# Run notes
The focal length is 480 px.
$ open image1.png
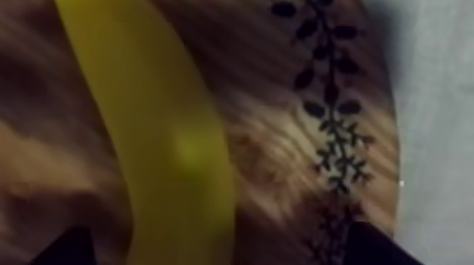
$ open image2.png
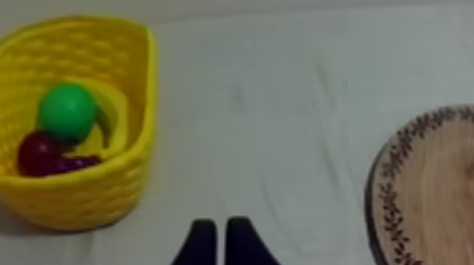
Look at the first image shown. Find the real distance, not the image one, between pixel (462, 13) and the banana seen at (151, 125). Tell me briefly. Straight line: 12.8 centimeters.
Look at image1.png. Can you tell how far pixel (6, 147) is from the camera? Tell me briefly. 17.5 centimeters.
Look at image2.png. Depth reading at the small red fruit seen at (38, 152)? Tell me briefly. 47.2 centimeters.
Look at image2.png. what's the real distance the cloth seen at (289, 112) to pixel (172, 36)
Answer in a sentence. My estimate is 20.8 centimeters.
